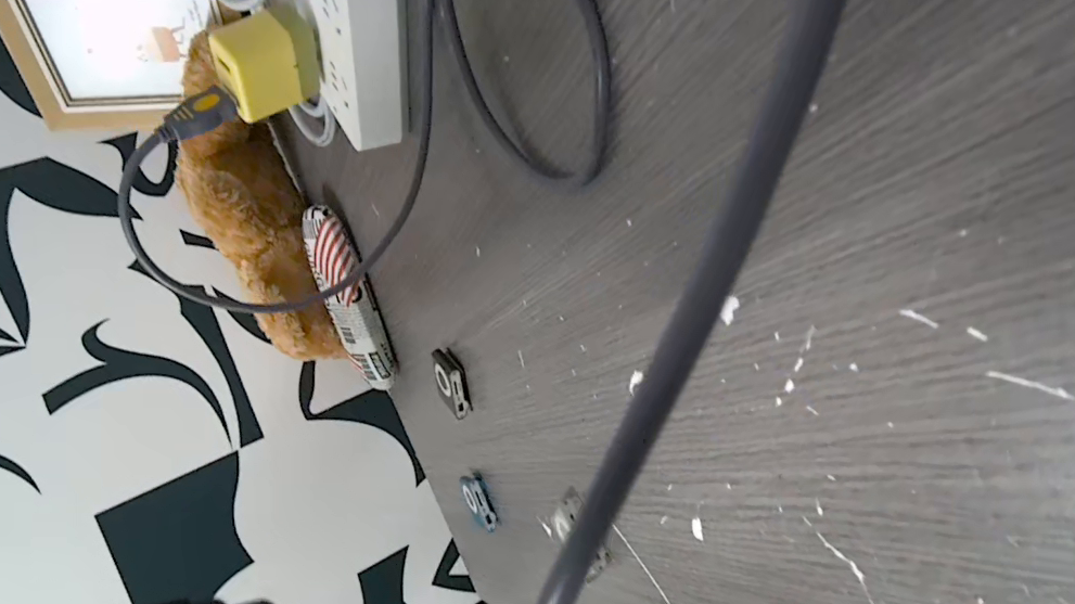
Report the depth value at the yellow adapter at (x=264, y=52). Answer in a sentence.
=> The depth of the yellow adapter at (x=264, y=52) is 36.3 centimeters.
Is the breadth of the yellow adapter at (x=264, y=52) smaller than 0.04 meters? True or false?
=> False.
